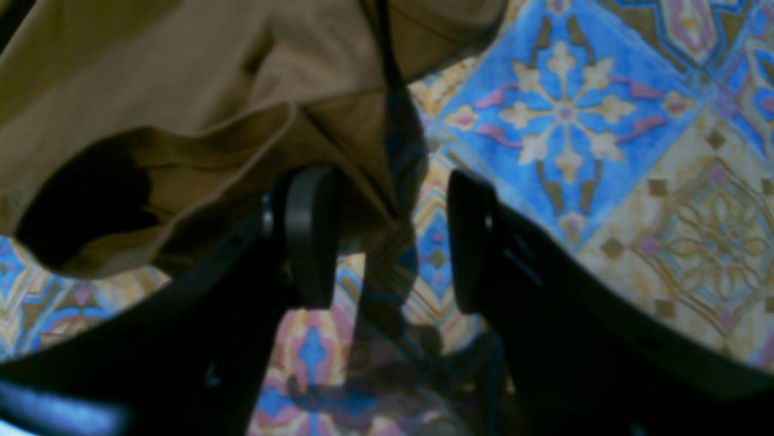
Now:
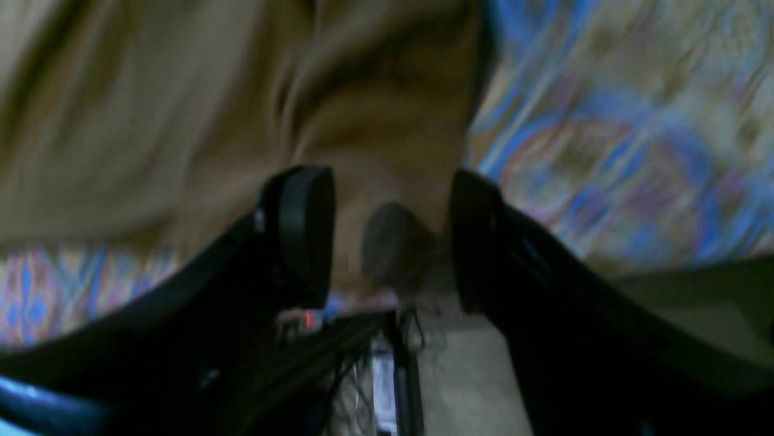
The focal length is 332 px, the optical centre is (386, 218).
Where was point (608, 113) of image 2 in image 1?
hidden
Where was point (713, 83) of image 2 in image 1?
[715, 318]
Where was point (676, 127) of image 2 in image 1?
hidden
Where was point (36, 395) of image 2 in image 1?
on the gripper
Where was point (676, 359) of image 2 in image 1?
on the gripper
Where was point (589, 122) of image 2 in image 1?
hidden
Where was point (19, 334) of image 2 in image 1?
out of view
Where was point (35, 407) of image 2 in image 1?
on the gripper
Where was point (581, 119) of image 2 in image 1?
hidden
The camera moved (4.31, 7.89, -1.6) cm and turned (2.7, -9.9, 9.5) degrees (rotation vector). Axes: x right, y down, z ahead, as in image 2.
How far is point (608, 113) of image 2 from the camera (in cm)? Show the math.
In image 1: hidden, so can't triangulate
Estimated depth ≈ 14.2 cm
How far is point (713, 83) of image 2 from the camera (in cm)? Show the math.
In image 1: (715, 318)
Lens distortion: small
Without the rotation = (715, 318) rotated by (-2.7, 9.9, -9.5) degrees = (878, 285)
Shift in y = 285 − 83 = 202 px
Pixels from centre = 285 − 218 = 67 px
Depth = (focal length × move down − pixels from centre × move ahead) ÷ shift = (332 × 7.89 − 67 × (-1.6)) ÷ 202 = (2619.48 − (-107.2)) ÷ 202 = 2726.68 ÷ 202 = 13.5 cm
